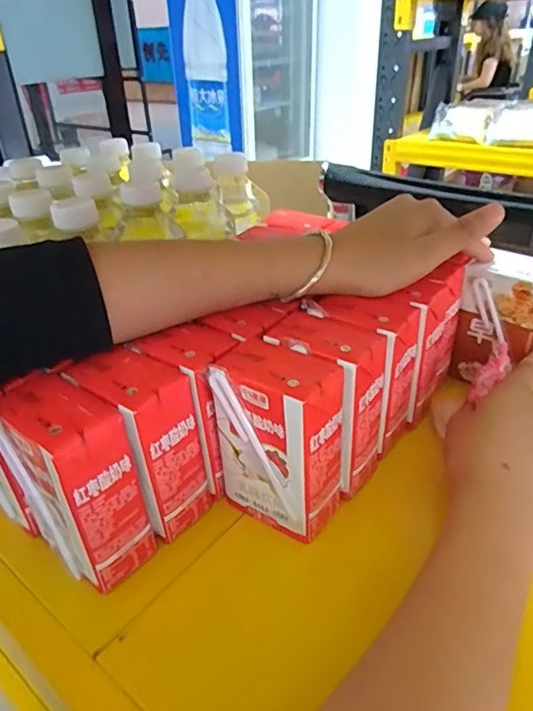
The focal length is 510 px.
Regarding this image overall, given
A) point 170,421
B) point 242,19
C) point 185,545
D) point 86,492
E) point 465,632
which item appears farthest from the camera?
point 242,19

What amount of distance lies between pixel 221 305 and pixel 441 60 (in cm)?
153.3

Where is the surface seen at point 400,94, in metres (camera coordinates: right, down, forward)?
(0.343, -0.668, 1.319)

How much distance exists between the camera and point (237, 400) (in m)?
0.28

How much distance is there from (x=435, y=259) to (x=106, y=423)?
0.720 feet

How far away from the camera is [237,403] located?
0.937 ft

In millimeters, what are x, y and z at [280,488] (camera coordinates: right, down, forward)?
(8, 77, 298)

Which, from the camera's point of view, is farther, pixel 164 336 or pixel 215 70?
pixel 215 70

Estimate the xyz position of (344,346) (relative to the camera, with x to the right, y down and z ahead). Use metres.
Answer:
(0.044, -0.005, 0.293)

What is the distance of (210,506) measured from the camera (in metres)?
0.34

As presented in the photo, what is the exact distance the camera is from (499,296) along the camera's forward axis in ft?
1.26

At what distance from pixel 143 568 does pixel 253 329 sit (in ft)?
0.51

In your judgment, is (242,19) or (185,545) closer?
(185,545)

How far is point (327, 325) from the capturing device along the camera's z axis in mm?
320

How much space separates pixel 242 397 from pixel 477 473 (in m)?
0.14

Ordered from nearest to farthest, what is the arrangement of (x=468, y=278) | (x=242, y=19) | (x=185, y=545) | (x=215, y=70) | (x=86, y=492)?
(x=86, y=492) < (x=185, y=545) < (x=468, y=278) < (x=242, y=19) < (x=215, y=70)

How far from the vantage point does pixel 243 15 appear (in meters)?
2.20

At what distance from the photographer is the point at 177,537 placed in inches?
12.49

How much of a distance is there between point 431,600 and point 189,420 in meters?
0.15

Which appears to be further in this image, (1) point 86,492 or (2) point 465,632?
(1) point 86,492

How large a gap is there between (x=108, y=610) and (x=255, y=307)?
19.7 centimetres

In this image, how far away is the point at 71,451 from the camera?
9.42 inches

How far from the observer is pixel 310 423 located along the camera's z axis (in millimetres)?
264
